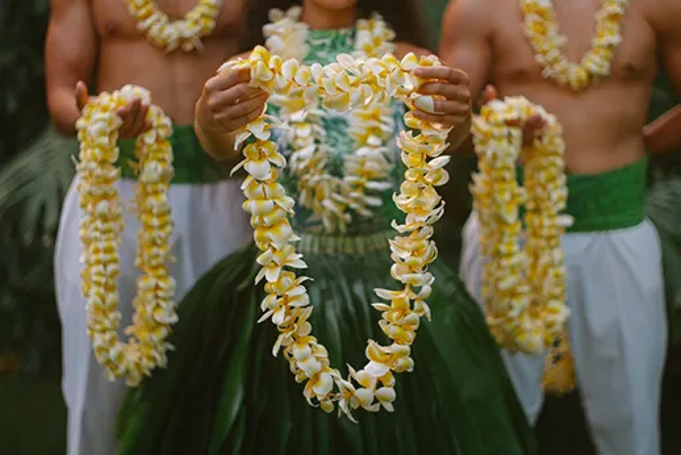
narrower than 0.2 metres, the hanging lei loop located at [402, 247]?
no
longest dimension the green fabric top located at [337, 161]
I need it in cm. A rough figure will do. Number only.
35
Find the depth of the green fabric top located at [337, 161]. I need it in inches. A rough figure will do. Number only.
85
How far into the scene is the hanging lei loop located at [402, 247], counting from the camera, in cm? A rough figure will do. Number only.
192
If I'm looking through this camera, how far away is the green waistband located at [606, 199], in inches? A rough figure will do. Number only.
99
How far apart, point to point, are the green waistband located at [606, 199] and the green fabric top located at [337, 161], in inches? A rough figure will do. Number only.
24
